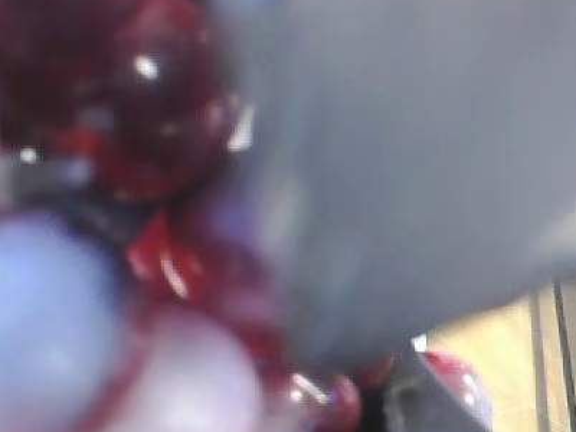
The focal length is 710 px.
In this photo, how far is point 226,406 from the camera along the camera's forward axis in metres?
0.07

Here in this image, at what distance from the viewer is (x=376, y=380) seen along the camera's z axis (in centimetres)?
9.2

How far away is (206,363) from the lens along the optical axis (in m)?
0.07

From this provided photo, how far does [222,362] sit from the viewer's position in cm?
6.9

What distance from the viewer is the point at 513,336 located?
2.27 metres

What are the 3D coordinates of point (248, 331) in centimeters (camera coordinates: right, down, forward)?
(-0.4, 1.2, 7.7)

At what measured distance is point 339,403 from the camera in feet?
0.28

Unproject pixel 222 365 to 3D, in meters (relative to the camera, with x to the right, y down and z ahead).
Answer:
(-0.006, 0.014, 0.069)

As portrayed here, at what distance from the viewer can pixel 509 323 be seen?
2.31 metres

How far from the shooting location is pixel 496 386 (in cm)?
203.4

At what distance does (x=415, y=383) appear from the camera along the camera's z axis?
9.2 cm
